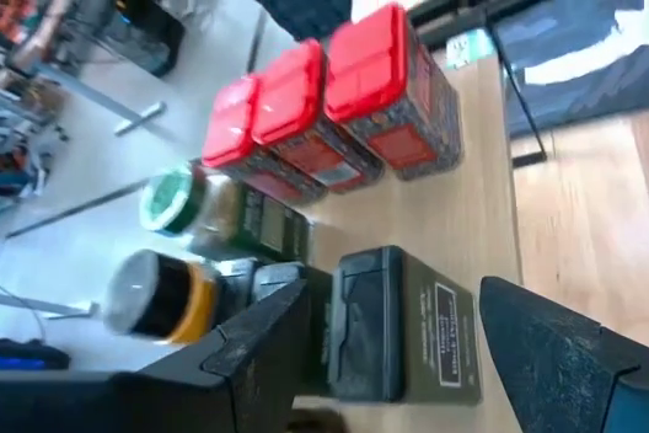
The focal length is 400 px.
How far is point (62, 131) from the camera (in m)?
3.694
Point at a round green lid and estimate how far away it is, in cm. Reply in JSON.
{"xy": [175, 191], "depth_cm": 22.0}
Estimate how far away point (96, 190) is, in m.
2.766
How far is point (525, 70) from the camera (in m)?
0.412
